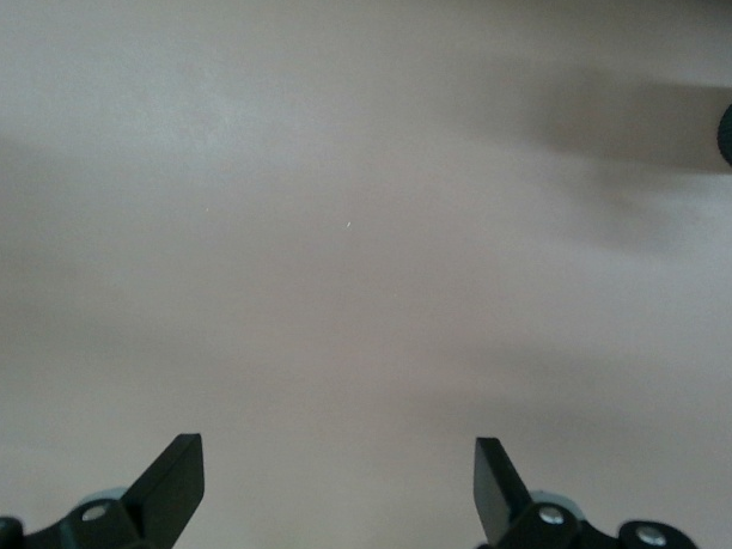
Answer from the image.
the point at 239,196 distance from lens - 22 in.
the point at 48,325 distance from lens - 23 in.
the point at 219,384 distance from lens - 23 in.
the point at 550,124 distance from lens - 21 in.
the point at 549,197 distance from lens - 22 in.
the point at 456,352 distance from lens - 23 in.
